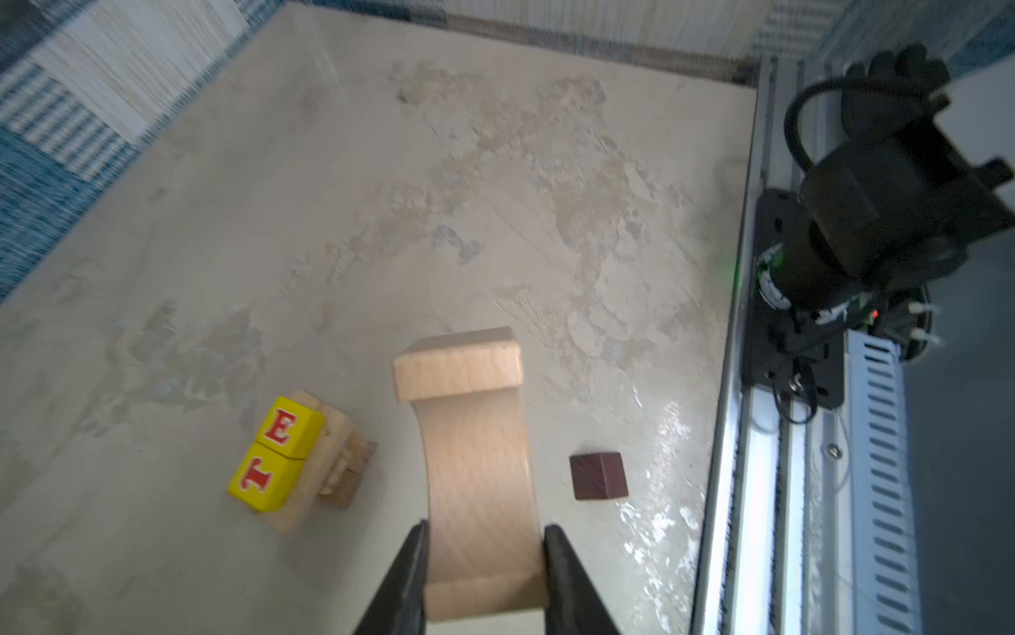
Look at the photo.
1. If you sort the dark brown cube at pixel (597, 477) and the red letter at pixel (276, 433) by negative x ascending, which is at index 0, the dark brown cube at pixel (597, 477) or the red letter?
the dark brown cube
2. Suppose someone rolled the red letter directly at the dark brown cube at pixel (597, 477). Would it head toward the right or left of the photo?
right
